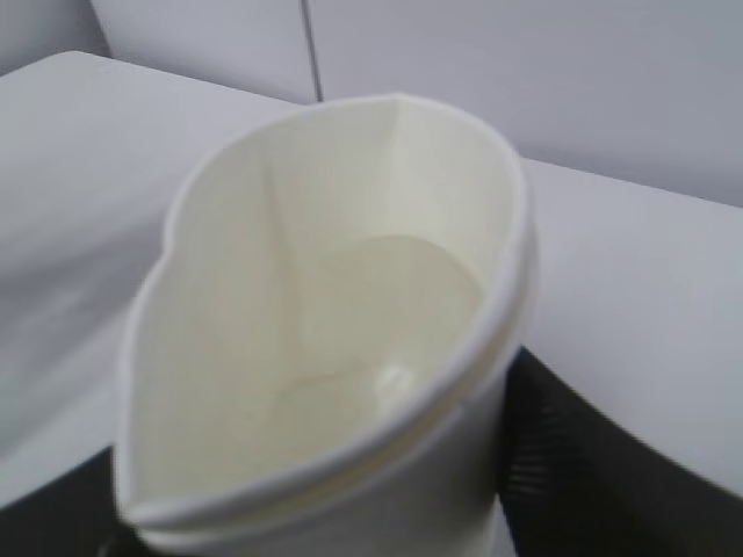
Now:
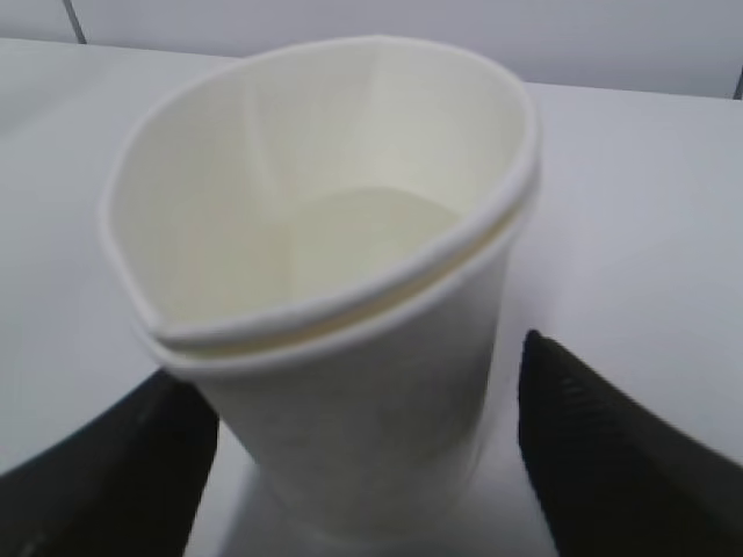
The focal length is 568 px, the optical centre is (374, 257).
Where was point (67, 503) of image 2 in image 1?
on the gripper
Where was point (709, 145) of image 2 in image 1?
out of view
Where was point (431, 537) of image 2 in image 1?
out of view
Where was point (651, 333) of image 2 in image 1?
out of view
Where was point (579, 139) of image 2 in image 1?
out of view
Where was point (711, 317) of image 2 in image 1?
out of view
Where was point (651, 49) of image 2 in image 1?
out of view
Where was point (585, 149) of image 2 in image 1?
out of view
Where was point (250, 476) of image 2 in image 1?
out of view
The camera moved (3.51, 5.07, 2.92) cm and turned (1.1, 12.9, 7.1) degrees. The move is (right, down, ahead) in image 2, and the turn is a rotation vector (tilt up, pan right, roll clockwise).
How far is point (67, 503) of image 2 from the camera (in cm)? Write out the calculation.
Same point in image 1: it moves with the camera, so can't triangulate
Depth ~ 6.8 cm
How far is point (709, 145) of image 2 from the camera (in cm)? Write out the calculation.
Same point in image 1: out of view, so can't triangulate
Depth ~ 23.4 cm
